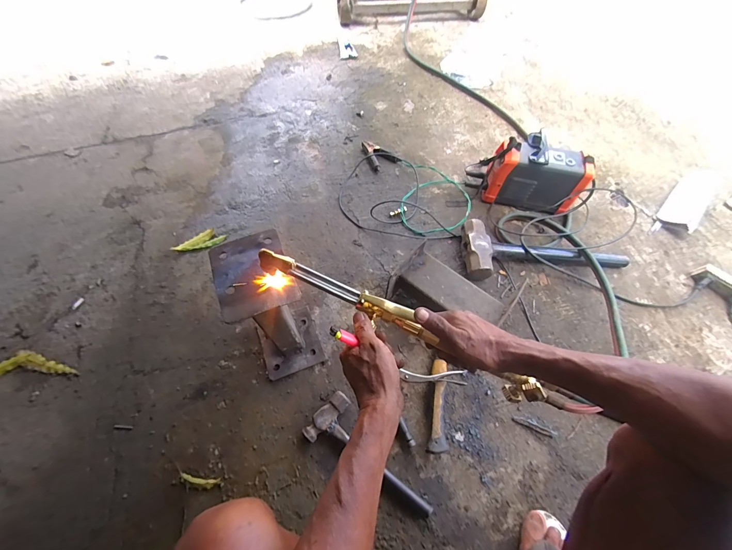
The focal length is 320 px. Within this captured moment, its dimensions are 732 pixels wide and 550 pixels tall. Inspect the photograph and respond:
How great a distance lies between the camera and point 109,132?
41.81 inches

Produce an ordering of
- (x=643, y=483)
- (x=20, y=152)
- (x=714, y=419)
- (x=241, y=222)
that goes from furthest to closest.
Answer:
(x=20, y=152), (x=241, y=222), (x=643, y=483), (x=714, y=419)

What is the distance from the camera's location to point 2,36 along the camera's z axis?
122.6 cm

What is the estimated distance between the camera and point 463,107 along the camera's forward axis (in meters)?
1.177

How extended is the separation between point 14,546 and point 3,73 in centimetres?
155.8

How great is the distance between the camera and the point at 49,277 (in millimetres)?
796

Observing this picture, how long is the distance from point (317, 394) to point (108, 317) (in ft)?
1.722

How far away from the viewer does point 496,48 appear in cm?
138.1

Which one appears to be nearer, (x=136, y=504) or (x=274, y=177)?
(x=136, y=504)

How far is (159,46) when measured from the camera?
1329mm

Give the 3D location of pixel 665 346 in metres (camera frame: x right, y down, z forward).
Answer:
(0.686, 0.162, 0.738)

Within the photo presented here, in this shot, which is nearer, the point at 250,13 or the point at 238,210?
the point at 238,210

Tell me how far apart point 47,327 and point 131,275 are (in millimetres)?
193

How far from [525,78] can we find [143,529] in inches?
69.28

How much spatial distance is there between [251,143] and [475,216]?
0.761 meters

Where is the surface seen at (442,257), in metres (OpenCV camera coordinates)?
(0.203, -0.048, 0.861)

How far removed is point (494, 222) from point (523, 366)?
0.615 meters

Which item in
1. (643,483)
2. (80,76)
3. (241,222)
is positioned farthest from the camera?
(80,76)

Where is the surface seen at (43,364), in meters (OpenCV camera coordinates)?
(-0.687, 0.191, 0.686)

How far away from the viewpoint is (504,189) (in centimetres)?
90.9

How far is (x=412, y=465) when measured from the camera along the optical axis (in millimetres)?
607

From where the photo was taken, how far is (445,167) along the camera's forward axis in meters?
1.036

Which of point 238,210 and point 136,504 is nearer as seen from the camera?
point 136,504
